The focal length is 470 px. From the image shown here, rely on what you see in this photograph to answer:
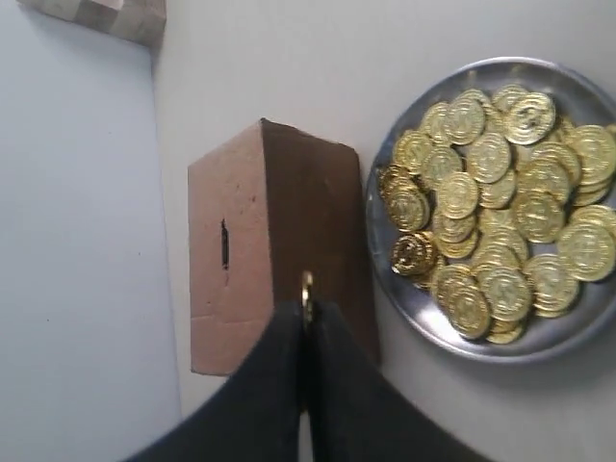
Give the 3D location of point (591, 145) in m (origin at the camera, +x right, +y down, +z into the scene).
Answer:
(0.165, -0.037, 0.276)

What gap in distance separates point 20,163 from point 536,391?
689 millimetres

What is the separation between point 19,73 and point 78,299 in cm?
37.3

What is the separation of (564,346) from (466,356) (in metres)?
0.07

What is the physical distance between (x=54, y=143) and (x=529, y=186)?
0.68 m

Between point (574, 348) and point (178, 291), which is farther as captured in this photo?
point (178, 291)

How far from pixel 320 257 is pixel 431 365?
0.12 metres

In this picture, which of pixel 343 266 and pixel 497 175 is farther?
pixel 343 266

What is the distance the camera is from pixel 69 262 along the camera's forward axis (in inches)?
25.85

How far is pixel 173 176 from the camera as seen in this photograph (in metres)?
0.77

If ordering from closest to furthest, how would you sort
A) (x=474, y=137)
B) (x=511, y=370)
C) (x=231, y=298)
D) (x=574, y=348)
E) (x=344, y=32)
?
(x=574, y=348) → (x=511, y=370) → (x=474, y=137) → (x=231, y=298) → (x=344, y=32)

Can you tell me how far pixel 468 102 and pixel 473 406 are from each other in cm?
21.2

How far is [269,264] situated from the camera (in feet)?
1.15

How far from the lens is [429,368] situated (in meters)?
0.35

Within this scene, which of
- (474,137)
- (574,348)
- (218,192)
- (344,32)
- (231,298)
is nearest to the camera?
(574,348)

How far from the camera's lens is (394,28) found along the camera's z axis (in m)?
0.42

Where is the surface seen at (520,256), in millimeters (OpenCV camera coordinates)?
(138, 30, 308)

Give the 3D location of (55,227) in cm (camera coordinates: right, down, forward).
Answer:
(-35.0, 2.6, 66.6)

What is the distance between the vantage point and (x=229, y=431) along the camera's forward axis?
64mm

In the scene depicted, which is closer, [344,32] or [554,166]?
[554,166]

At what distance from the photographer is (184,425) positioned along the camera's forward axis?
6.6 centimetres

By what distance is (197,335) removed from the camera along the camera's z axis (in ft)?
1.37

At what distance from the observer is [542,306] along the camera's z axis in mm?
290
